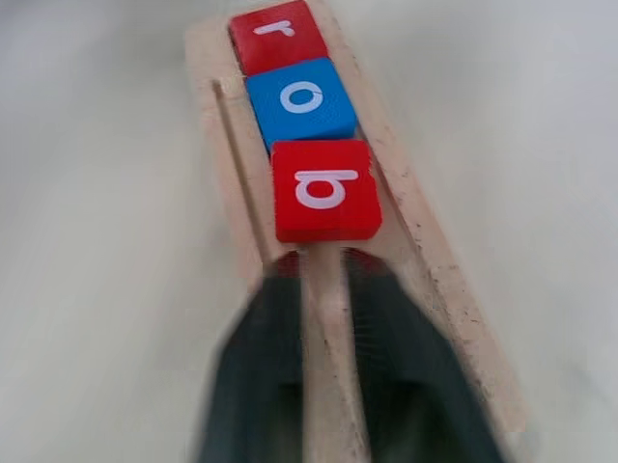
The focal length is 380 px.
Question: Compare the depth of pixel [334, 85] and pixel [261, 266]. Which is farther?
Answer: Pixel [334, 85]

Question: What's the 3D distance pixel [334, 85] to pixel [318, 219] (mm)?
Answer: 55 millimeters

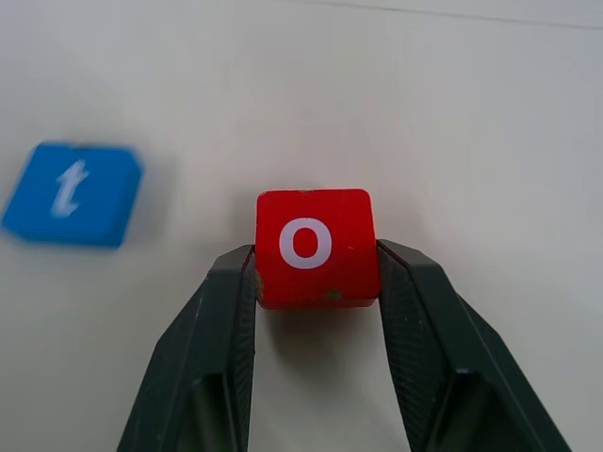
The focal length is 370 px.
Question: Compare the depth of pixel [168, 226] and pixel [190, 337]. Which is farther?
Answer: Pixel [168, 226]

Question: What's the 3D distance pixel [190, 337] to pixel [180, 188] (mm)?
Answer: 76 millimeters

